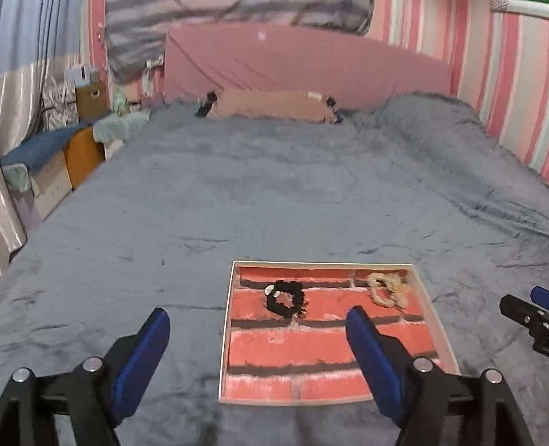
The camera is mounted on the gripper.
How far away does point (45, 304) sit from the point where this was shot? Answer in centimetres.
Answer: Roughly 33.7 cm
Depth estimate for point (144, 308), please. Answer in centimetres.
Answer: Roughly 38.0 cm
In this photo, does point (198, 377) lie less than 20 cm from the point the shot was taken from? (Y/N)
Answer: N
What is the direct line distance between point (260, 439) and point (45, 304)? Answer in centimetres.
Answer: Roughly 41.2 cm
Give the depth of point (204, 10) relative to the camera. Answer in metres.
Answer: Roughly 1.317 m
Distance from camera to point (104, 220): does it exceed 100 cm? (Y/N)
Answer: N
